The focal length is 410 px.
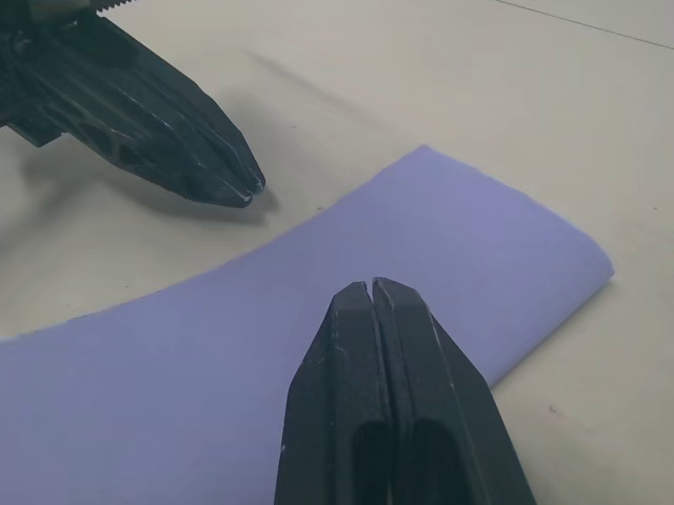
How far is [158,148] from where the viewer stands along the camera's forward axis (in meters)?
0.116

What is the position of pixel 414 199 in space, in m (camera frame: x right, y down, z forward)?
(0.024, -0.016, 0.131)

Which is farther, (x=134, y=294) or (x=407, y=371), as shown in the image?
(x=134, y=294)

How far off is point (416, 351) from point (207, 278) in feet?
0.233

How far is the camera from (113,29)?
0.122 m

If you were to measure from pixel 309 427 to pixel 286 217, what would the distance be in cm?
8.7

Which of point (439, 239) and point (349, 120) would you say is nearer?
point (439, 239)

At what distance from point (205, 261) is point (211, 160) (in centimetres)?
3.1

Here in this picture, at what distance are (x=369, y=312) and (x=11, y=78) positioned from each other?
4.76 inches

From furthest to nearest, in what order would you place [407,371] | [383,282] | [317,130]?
[317,130] → [383,282] → [407,371]

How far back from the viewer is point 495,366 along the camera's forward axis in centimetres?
9.6

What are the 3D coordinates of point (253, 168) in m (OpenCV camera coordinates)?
(-0.027, -0.026, 0.131)

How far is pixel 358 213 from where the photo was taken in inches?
5.09

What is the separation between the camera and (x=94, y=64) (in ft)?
0.388

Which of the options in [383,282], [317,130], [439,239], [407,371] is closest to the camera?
[407,371]

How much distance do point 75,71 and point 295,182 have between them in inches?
2.88

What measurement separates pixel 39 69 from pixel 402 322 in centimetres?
12.0

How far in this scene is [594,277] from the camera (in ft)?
0.364

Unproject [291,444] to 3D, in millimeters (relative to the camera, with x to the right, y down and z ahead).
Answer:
(-7, 27, 58)

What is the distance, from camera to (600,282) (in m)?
0.110

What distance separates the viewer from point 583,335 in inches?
4.14

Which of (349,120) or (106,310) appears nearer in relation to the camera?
(106,310)

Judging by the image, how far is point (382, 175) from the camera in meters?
0.147
